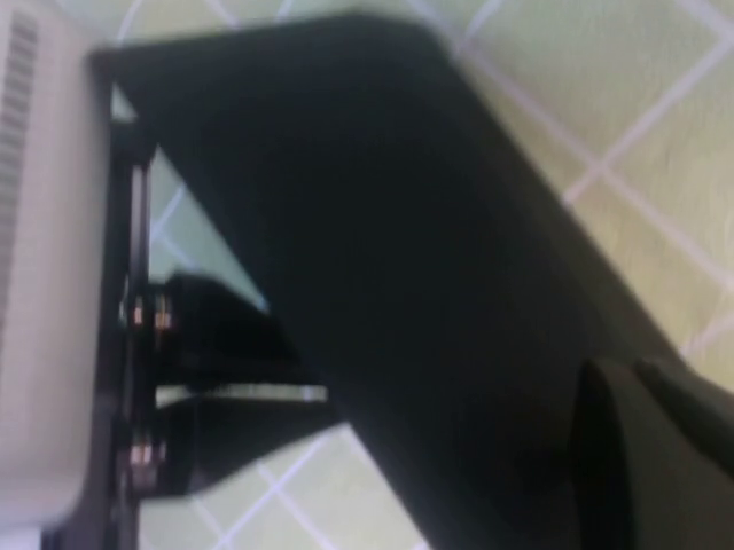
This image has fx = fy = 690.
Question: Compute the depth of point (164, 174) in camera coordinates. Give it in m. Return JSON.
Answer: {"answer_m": 0.246}

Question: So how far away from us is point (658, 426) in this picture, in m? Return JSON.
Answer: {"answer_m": 0.089}

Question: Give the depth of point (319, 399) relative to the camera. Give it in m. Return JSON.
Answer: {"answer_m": 0.191}

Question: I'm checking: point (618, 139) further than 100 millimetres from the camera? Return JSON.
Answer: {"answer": true}

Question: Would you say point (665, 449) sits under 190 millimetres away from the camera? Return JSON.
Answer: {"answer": true}

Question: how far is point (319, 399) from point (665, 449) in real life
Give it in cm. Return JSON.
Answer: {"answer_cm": 12.0}

